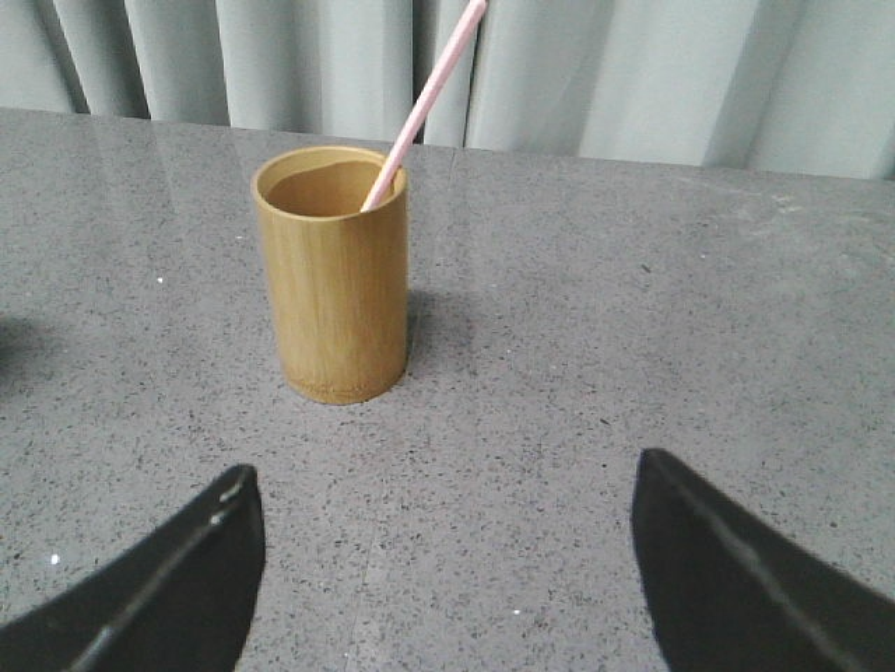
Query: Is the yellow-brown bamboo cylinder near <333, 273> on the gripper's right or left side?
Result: left
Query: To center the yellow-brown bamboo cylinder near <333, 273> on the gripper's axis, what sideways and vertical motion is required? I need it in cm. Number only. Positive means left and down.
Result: [6.0, 2.9]
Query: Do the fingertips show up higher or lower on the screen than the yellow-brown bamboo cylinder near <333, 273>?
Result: lower
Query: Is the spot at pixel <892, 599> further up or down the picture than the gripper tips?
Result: down
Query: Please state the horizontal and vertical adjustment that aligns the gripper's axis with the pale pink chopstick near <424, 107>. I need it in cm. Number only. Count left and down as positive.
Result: [1.5, -4.8]
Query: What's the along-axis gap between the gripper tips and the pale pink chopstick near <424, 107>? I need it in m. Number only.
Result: 0.277
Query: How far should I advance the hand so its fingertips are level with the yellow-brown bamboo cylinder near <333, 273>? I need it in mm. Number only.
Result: 235
